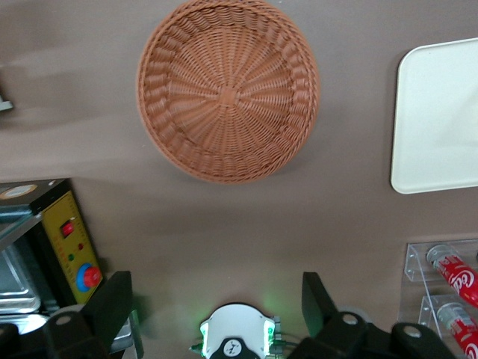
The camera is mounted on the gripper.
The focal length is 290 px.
(1) Forward distance along the approach axis, fingertips to the basket at (228, 75) (cm)? Reply in plain English.
Solution: About 35.8 cm along the axis.
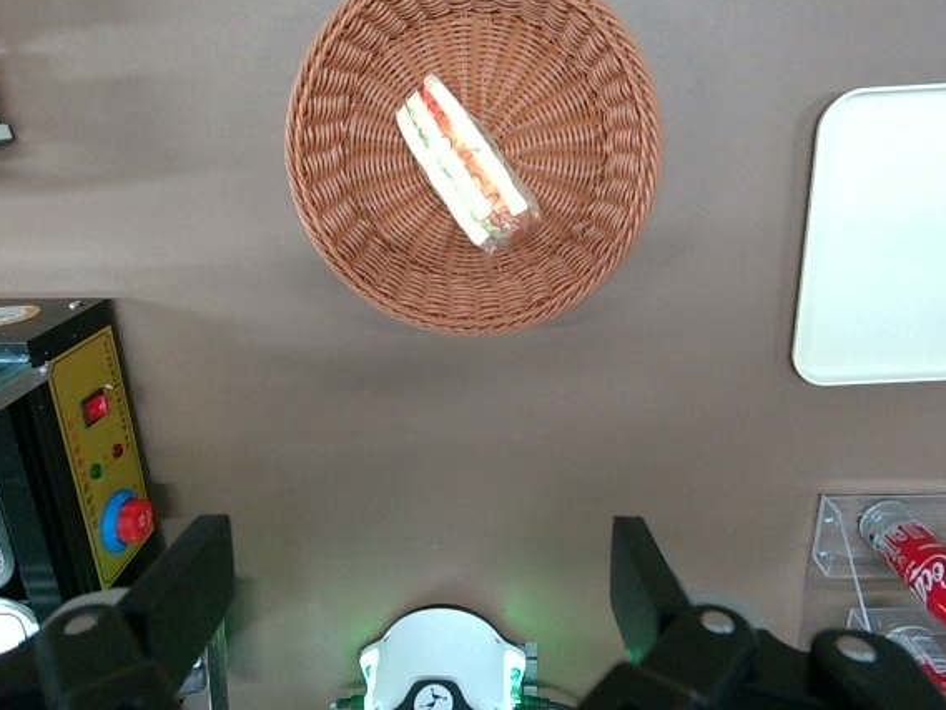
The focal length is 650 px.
(2) Forward distance along the approach axis, fingertips to the basket at (531, 52) (cm)? Reply in plain English.
Solution: About 38.9 cm along the axis.
